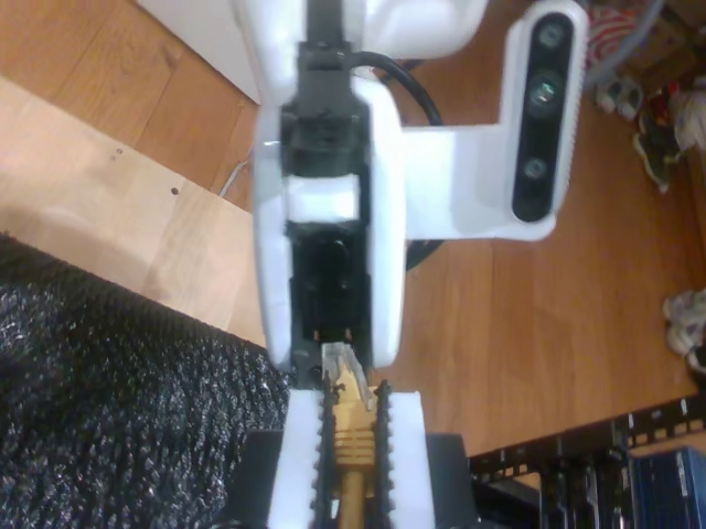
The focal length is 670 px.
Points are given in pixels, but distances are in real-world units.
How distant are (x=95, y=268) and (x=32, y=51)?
1123mm

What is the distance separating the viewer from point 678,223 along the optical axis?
310.1 centimetres

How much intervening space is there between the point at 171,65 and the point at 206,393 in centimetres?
141.3

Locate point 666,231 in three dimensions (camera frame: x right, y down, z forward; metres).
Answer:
(1.348, -0.133, 2.986)

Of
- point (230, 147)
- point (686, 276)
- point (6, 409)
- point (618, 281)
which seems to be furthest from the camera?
point (686, 276)

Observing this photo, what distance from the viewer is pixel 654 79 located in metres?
3.578

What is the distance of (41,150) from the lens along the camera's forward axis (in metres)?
0.608

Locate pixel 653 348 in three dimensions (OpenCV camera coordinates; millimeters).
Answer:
(1091, 324, 2526)

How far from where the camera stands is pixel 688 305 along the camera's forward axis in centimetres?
265.8

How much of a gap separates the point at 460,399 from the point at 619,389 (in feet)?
2.549

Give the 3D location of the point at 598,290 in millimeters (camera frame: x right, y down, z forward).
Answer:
(855, 102, 2435)

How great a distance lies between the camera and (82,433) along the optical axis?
43.9cm

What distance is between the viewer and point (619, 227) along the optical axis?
2.721m

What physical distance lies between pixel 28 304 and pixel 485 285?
67.38 inches

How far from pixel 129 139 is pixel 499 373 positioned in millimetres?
1168

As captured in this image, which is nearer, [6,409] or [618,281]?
[6,409]

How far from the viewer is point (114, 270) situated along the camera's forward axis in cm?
60.5

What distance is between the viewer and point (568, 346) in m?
2.191

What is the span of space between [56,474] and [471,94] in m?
2.287

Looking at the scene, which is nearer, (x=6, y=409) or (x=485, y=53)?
(x=6, y=409)

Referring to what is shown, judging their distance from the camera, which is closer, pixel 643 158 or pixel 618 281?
pixel 618 281

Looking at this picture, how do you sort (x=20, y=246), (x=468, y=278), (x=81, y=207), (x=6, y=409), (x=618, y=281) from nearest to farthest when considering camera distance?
(x=6, y=409)
(x=20, y=246)
(x=81, y=207)
(x=468, y=278)
(x=618, y=281)

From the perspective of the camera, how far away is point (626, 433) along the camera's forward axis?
52.9 centimetres
